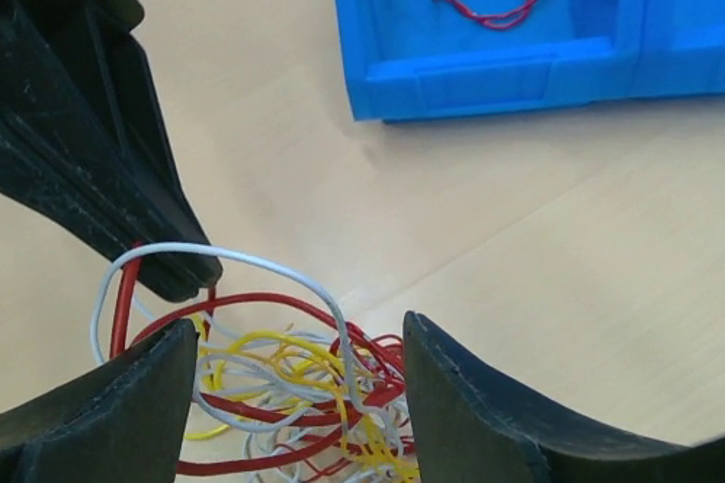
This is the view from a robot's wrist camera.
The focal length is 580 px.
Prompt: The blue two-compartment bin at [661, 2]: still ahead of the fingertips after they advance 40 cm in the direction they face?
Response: no

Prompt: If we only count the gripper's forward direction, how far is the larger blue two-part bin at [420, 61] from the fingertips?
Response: about 20.3 cm

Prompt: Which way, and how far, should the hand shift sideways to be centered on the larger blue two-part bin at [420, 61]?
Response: right: 6.3 cm

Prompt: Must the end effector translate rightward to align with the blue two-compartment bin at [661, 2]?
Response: yes

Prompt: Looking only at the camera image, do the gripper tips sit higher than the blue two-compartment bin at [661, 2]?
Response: no

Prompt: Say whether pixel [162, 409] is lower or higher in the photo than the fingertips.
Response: lower

